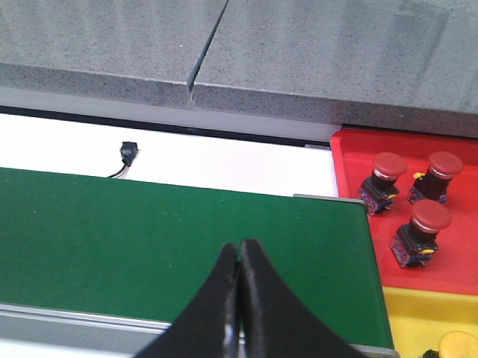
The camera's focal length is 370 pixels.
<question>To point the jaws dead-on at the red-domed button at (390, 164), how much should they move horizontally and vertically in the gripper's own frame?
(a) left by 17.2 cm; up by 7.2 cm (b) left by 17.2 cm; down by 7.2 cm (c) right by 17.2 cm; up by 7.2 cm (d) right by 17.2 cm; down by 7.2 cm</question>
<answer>d</answer>
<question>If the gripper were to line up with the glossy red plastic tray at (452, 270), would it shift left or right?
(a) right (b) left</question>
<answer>a</answer>
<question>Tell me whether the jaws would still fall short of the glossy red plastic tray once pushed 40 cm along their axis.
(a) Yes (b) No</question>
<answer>b</answer>
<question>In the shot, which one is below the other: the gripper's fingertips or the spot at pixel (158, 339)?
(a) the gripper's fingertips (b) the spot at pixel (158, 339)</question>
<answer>b</answer>
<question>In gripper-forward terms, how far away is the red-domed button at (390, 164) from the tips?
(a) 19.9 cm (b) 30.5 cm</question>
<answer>b</answer>
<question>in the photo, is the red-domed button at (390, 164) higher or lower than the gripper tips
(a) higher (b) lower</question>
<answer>a</answer>
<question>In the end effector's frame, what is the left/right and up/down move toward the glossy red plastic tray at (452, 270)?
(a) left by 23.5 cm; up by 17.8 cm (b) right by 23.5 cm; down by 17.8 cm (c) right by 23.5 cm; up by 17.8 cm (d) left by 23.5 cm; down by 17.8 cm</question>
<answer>b</answer>
